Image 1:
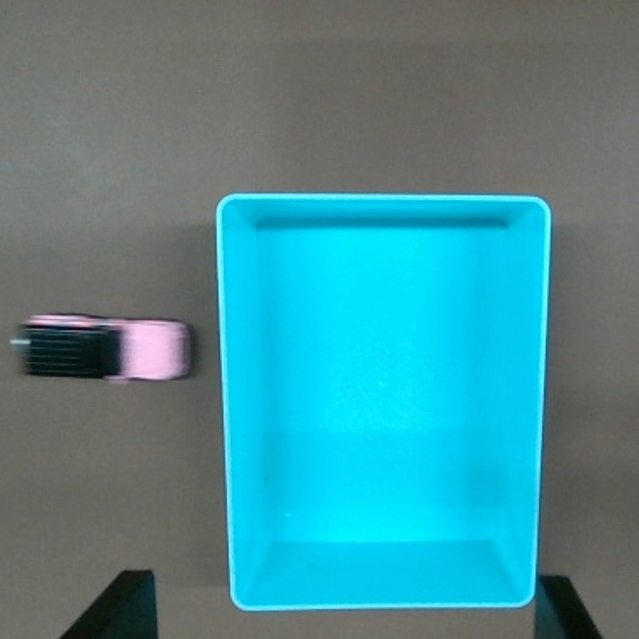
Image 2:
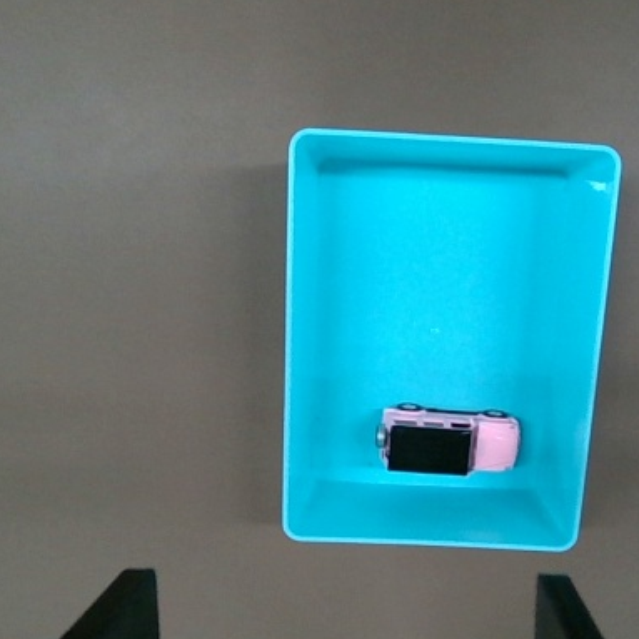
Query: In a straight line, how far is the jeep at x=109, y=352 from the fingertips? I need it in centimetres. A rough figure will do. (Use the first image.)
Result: 43 centimetres from the fingertips.
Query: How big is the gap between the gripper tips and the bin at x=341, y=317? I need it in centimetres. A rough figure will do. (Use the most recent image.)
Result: Around 43 centimetres, I'd say.
